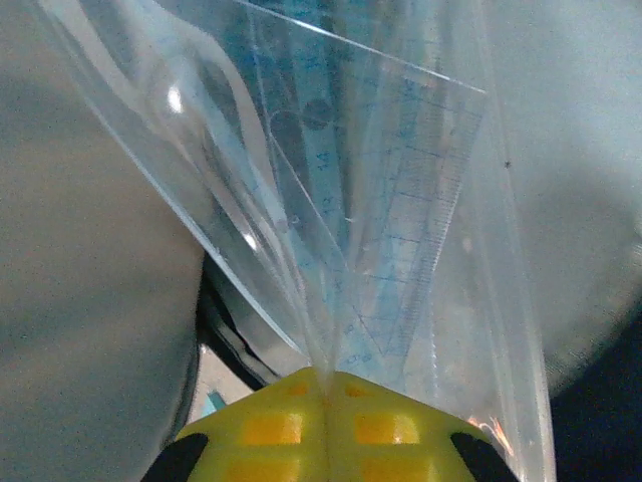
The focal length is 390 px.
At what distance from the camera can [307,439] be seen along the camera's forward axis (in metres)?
0.063

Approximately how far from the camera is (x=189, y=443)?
60 millimetres

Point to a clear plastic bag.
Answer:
(251, 181)

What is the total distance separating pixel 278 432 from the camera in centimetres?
7.2

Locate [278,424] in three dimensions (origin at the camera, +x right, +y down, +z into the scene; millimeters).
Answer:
(-8, 33, 71)

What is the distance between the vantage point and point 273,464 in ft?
0.191

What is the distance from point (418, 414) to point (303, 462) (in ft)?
0.078

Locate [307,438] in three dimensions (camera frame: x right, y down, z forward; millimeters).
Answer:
(-2, 31, 63)

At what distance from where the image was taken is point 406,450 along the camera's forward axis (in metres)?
0.058

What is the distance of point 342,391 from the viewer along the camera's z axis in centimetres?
7.8

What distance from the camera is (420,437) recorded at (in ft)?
0.213

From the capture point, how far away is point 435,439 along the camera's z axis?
0.061 m
